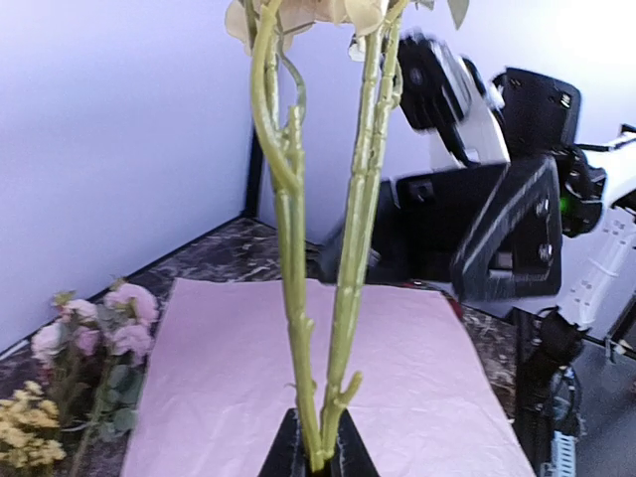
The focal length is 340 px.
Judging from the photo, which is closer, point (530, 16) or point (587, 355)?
point (530, 16)

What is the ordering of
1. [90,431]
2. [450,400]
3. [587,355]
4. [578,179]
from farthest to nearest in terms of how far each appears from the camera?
1. [587,355]
2. [450,400]
3. [90,431]
4. [578,179]

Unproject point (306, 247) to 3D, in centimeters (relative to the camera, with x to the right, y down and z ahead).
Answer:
(-0.7, 1.9, 80.7)

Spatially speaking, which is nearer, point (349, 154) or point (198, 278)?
point (198, 278)

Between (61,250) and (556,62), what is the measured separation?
0.937 metres

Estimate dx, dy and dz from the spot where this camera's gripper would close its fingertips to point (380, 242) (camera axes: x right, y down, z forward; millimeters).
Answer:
(40, -52, 108)

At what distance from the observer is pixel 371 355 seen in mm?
513

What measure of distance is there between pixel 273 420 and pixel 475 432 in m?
0.289

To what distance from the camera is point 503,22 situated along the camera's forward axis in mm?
486

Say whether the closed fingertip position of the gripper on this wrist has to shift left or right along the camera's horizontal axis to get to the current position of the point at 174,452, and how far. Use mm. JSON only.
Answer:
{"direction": "left", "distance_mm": 159}

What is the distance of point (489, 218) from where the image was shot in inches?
4.86

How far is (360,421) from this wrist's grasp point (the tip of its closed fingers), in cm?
37.3

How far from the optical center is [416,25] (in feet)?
1.872

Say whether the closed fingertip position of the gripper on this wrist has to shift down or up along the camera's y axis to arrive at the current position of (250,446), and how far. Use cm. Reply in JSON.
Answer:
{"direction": "down", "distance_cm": 19.4}

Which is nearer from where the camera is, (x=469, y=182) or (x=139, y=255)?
(x=469, y=182)

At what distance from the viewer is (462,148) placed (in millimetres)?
177

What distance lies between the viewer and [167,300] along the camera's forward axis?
1.810ft

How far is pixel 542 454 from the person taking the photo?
357 mm

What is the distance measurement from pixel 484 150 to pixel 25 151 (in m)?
0.525

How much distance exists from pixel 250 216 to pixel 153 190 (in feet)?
1.183

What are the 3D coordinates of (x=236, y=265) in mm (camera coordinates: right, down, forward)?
(-148, 52, 676)

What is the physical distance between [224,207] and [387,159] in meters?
0.412

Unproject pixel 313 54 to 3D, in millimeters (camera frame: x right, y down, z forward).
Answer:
(10, -430, 713)

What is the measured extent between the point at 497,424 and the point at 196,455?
0.425 meters

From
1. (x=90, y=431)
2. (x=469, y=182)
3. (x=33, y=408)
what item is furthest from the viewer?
(x=90, y=431)

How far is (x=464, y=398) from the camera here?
1.484 ft

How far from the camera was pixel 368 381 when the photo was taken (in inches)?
18.45
